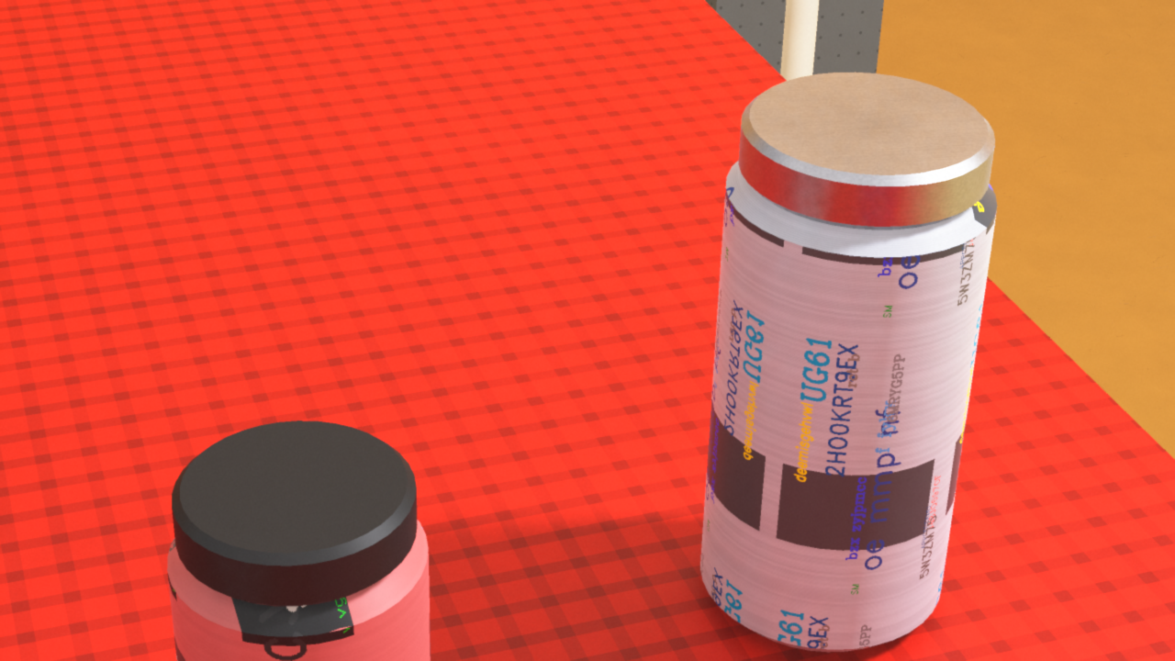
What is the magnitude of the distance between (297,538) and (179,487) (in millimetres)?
34

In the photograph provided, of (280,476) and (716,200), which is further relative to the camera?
(716,200)

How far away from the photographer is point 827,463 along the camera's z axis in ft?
1.735

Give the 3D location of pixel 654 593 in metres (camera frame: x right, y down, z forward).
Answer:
(0.020, 0.076, 0.589)

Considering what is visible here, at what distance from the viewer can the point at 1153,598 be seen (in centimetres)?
59.3

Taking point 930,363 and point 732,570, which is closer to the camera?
point 930,363

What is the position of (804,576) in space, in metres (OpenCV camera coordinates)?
(0.059, 0.066, 0.549)

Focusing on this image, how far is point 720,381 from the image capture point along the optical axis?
546 mm

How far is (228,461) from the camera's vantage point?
1.558 ft

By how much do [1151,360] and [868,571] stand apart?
1.383m

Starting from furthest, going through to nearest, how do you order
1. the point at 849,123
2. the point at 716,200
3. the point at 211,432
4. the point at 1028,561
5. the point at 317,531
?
the point at 716,200 → the point at 211,432 → the point at 1028,561 → the point at 849,123 → the point at 317,531

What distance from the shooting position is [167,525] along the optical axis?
2.006 ft

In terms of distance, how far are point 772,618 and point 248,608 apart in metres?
0.166

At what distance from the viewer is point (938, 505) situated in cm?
55.0

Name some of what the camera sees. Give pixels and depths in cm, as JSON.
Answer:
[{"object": "jar", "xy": [298, 549], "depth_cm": 44.7}]

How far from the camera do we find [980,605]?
58.8 cm

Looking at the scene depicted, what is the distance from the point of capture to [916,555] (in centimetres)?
55.3

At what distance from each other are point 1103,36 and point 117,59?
1.828m
